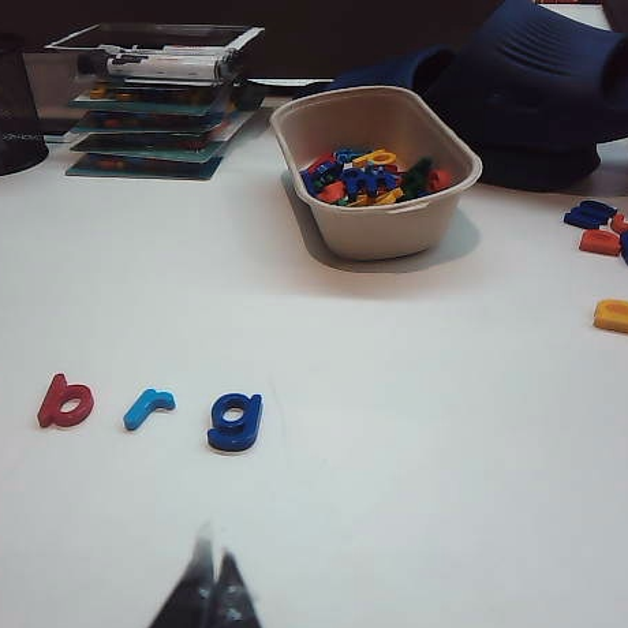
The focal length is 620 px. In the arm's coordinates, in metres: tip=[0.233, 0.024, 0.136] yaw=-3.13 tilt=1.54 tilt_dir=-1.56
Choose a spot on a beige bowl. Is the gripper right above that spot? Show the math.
Beige bowl: pixel (388, 232)
Spot straight below the gripper: below the picture
Offset right in the picture ≈ 0.068 m
Offset up in the picture ≈ 0.285 m
Picture right, in the arm's axes = (cos(yaw), sin(yaw)) = (cos(-3.13), sin(-3.13)) = (-1.000, -0.012)
Picture up, in the arm's axes = (-sin(yaw), cos(yaw)) = (0.012, -1.000)
Move = offset right · picture right + offset up · picture up = 0.068 · (-1.000, -0.012) + 0.285 · (0.012, -1.000) = (-0.065, -0.286) m
Target = tip + move = (0.233, 0.024) + (-0.065, -0.286) = (0.168, -0.262) m
Distance to move = √((-0.065)² + (-0.286)²) = 0.293 m
Lined up (within 0.02 m)? 0.293 ≥ 0.02, so no
